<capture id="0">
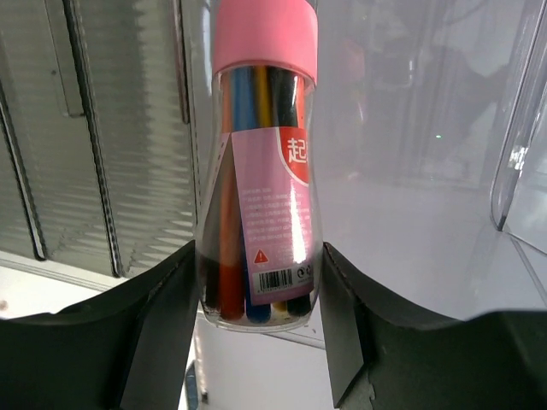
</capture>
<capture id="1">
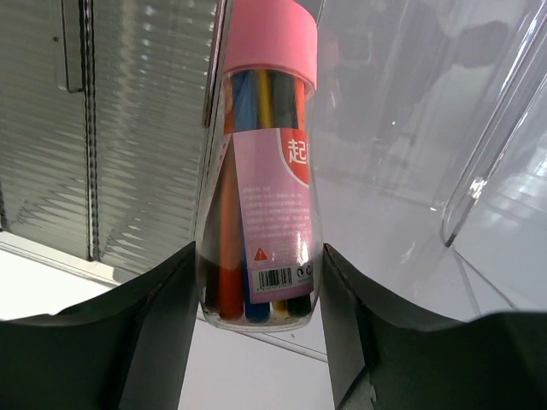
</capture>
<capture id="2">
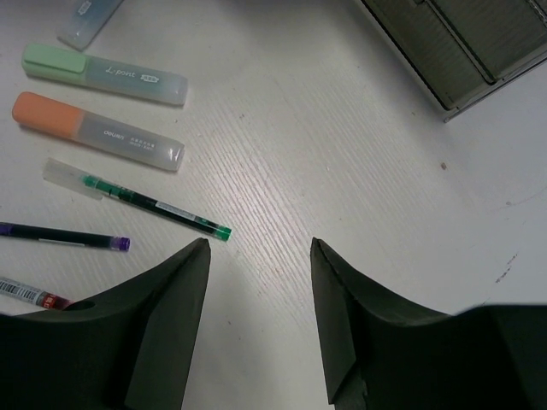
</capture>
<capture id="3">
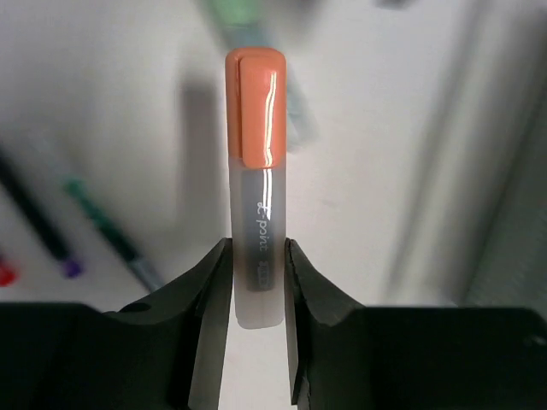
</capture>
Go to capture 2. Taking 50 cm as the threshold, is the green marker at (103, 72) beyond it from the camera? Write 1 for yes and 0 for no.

0

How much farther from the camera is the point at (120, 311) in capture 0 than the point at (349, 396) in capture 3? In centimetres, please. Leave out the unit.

3.0

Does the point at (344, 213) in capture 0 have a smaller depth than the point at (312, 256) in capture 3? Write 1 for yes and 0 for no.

0

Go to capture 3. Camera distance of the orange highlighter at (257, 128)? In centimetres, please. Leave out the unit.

12.3

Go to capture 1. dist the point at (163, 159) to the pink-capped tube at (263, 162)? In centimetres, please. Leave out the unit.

4.5

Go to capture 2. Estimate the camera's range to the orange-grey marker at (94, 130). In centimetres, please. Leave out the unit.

23.9

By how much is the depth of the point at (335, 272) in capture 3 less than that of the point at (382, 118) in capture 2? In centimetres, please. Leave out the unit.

6.4

